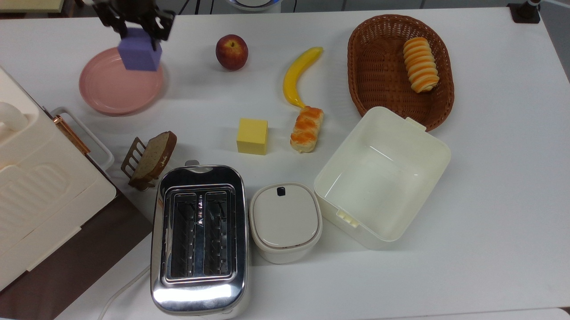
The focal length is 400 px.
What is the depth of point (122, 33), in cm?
74.3
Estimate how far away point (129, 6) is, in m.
0.64
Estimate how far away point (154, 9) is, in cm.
68.1
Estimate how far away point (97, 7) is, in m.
0.68
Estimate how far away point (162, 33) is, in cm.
72.7
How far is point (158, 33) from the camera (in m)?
0.74
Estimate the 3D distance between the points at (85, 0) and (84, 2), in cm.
0.4
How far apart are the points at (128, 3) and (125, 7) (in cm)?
1.2
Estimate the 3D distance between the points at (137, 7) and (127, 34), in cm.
15.2
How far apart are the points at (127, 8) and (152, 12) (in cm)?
5.0
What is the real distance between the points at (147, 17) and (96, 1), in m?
0.12
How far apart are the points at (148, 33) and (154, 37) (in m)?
0.02
